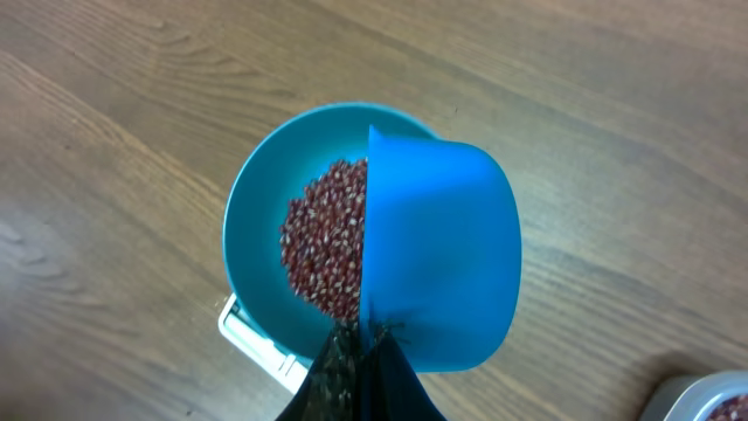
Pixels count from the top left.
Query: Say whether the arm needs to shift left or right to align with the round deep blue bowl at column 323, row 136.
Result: left
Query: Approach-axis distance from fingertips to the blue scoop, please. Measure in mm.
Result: 21
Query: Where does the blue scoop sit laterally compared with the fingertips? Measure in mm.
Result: right by 20
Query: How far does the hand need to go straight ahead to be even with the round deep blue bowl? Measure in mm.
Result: 204
